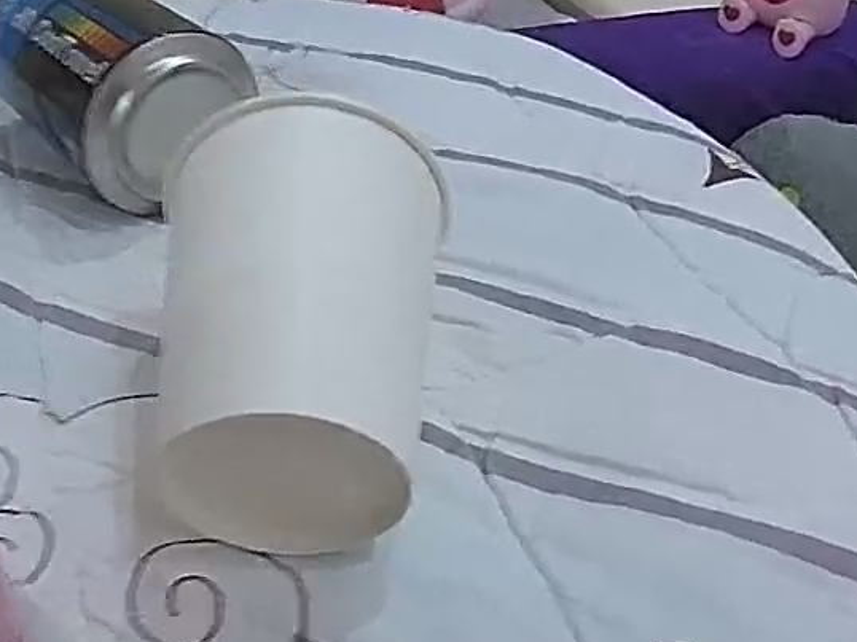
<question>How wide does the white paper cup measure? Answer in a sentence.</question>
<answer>The white paper cup is approximately 5.6 cm in width.</answer>
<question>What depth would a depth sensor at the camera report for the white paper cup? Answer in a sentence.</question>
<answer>The white paper cup lies at roughly 21.0 cm from the camera.</answer>
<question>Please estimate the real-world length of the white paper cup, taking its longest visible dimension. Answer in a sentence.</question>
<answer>The longest visible dimension of the white paper cup is 10.5 cm.</answer>
